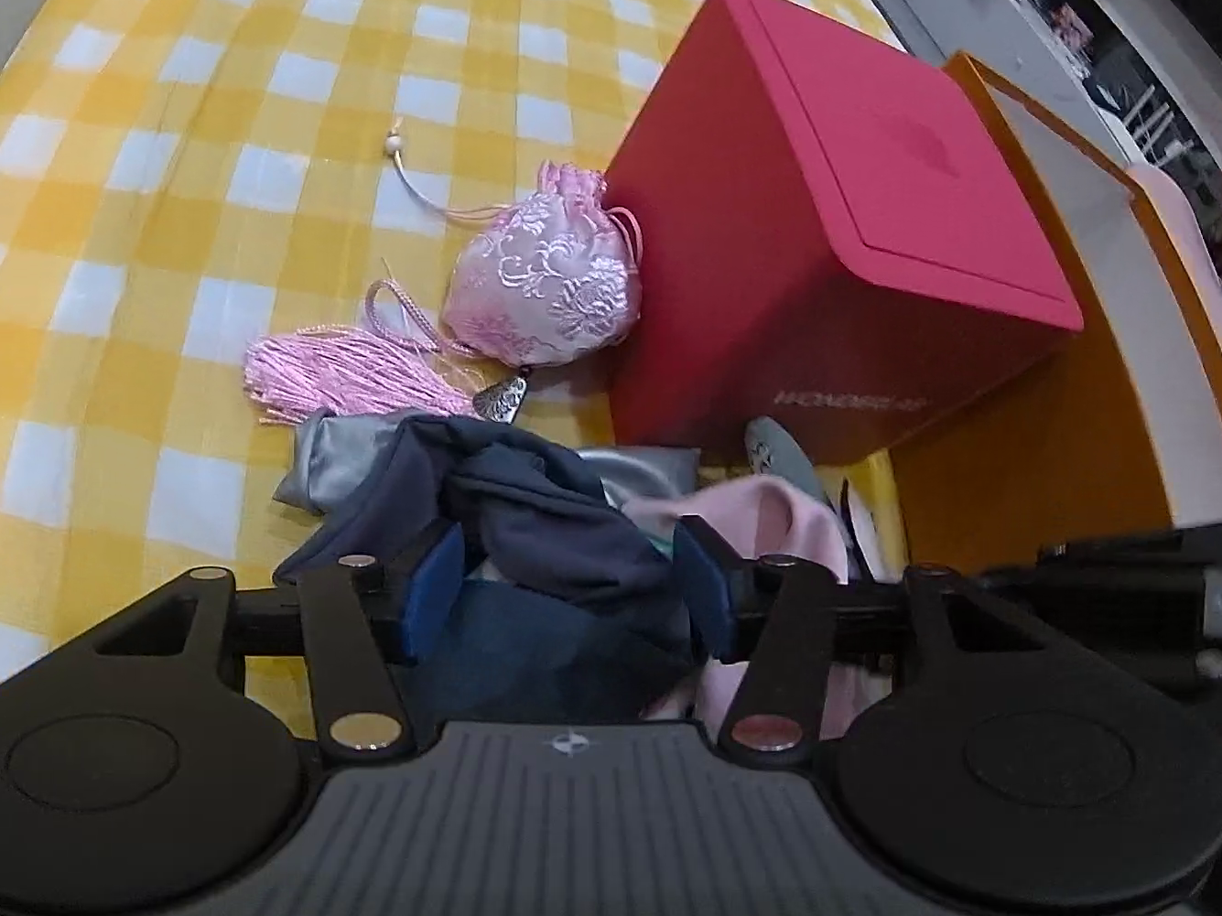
Suppose the pink brocade sachet seen at (548, 281) is pushed on its right side, camera view. Does it slide toward the tassel?
=> Yes.
Is a right pan the correct fix for the tassel being off-centre?
=> No.
